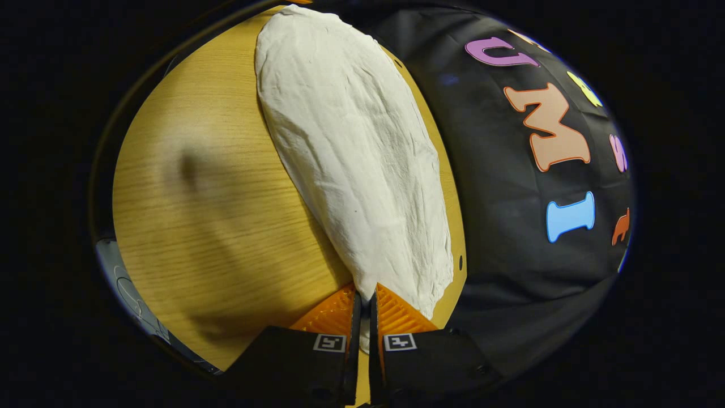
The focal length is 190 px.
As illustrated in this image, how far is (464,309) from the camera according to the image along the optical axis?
564 mm

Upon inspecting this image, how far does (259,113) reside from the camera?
3.83 inches

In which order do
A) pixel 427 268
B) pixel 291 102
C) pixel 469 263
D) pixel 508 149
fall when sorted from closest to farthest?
pixel 291 102
pixel 427 268
pixel 508 149
pixel 469 263

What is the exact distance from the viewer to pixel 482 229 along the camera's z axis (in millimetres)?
593

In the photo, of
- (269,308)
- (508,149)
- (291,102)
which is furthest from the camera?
(508,149)

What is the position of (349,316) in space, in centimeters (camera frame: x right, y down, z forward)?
(-0.8, 6.8, 8.5)

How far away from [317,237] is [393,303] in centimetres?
7.4

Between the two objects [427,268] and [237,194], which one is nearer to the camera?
[237,194]

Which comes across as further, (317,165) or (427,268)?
(427,268)

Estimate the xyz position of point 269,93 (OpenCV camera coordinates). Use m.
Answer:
(-0.070, -0.097, 0.095)

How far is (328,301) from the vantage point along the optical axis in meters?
0.10

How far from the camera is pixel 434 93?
1.911 feet

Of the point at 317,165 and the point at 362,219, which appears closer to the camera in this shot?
the point at 317,165

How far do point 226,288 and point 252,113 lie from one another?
0.419ft

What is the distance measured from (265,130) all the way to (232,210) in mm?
67

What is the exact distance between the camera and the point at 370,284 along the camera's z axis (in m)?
0.12

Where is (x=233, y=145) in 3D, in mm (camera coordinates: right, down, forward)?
(-80, -44, 84)

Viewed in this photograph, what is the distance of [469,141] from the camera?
56.4cm

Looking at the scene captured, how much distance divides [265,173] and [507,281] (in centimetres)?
87.0

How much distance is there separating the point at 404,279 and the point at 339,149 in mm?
162

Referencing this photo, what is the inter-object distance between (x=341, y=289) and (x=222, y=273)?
0.08m

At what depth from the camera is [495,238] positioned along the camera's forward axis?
555 millimetres

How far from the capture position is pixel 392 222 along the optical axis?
183 mm
